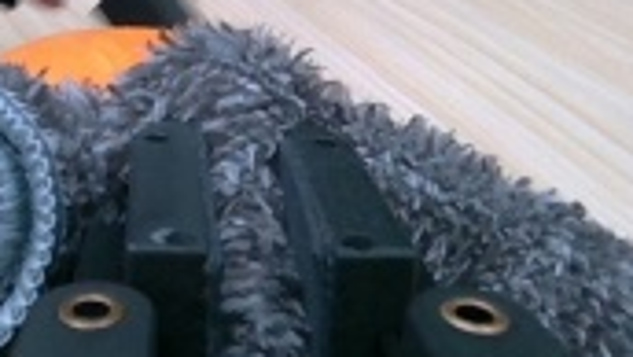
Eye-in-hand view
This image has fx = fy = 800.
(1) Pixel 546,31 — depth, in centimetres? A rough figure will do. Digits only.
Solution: 41
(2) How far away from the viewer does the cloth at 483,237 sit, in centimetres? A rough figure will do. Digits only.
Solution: 10
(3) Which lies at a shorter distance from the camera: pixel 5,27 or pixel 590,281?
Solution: pixel 590,281
